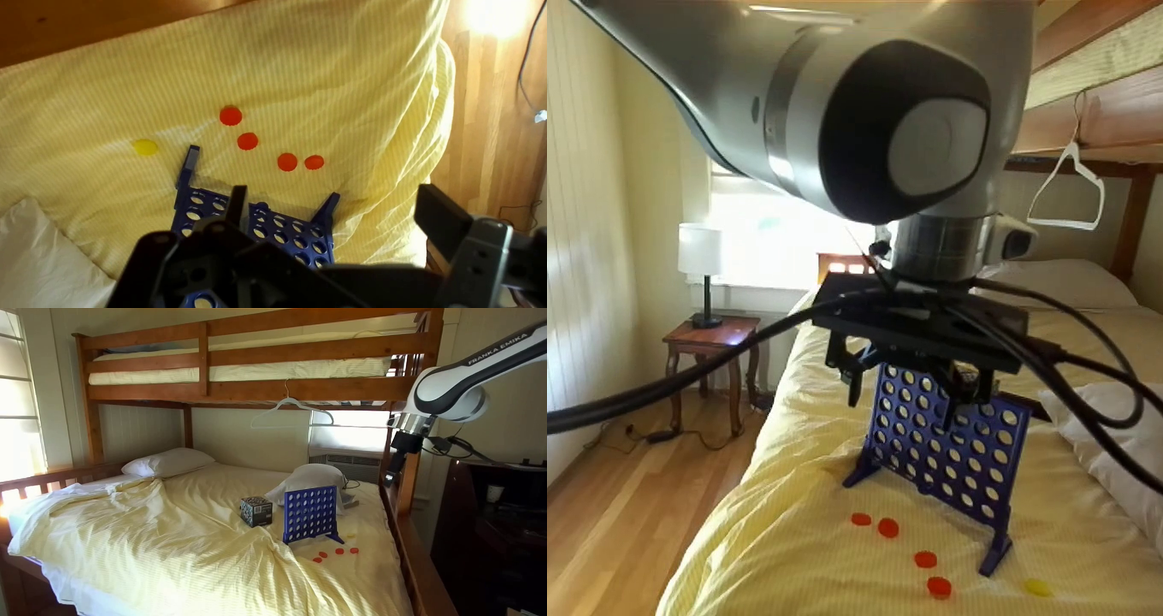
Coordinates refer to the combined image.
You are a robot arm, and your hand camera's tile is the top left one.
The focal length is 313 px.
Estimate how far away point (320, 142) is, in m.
0.498
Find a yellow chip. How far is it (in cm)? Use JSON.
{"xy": [145, 146], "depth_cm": 47.7}
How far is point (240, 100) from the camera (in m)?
0.445
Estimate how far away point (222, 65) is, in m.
0.415
